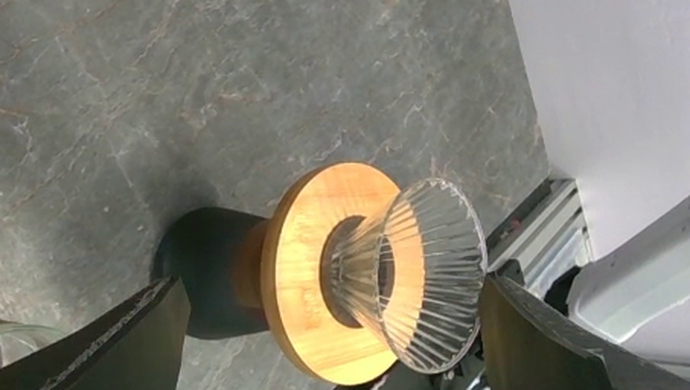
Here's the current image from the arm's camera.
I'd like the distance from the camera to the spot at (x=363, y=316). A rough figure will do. Approximately 33 cm.
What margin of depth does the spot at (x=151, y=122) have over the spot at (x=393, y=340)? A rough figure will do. Approximately 9 cm.
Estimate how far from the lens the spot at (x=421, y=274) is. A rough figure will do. Approximately 37 cm.
